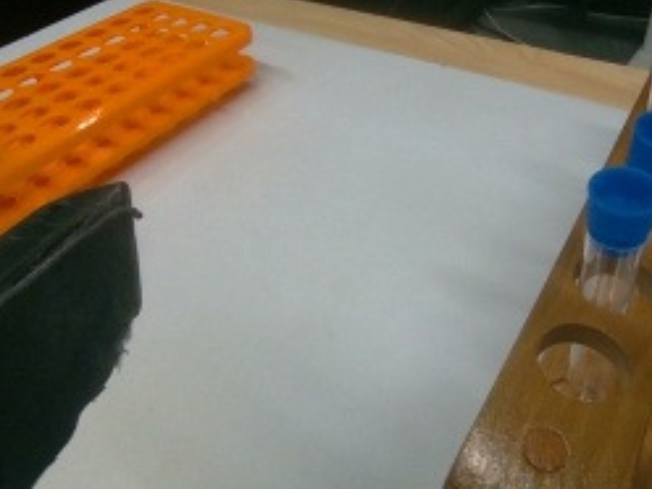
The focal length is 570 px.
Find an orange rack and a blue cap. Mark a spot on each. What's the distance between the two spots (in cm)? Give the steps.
Orange rack: at (46, 122), depth: about 33.9 cm
Blue cap: at (627, 193), depth: about 13.6 cm
Gap in the image plane: about 25.2 cm
Depth gap = 33.9 - 13.6 = 20.3 cm
Straight-line distance = sqrt(gap in the image plane^2 + depth gap^2) = sqrt(25.2^2 + 20.3^2) = 32.4 cm
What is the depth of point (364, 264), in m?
0.292
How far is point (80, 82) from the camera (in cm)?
37.1
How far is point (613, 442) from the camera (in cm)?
12.8
